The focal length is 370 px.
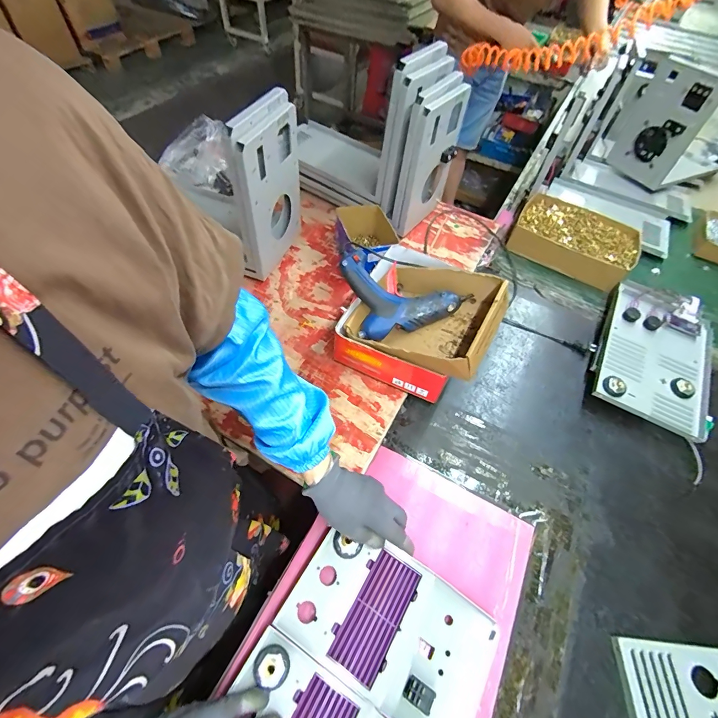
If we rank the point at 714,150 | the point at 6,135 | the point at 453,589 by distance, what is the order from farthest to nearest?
the point at 714,150 → the point at 453,589 → the point at 6,135

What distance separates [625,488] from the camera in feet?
1.944

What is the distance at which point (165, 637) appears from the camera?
10.94 inches

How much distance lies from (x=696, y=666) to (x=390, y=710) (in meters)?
0.384

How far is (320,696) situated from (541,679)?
266 millimetres

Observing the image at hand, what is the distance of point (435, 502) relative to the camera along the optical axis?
550mm

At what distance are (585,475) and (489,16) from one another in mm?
1593

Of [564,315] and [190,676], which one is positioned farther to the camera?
[564,315]

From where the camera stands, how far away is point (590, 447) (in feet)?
2.064

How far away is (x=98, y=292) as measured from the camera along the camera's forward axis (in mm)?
196

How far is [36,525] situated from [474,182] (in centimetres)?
267.4

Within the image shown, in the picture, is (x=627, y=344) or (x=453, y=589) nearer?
(x=453, y=589)

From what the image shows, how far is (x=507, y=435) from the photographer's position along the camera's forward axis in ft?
2.066

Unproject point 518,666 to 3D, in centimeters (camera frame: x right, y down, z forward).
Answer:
(19.4, 37.6, 45.2)

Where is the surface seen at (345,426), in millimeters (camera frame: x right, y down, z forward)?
(-22, 110, 600)

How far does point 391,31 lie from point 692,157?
1.605m

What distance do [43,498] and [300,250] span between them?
0.751m

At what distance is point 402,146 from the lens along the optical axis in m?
0.752

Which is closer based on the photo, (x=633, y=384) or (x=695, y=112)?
(x=633, y=384)

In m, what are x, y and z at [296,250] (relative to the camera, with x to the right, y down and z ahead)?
(-0.144, -0.250, 0.851)

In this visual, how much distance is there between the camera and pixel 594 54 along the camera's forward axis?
55.03 inches

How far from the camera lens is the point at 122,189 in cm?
21.7

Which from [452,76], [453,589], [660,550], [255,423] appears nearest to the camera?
[255,423]
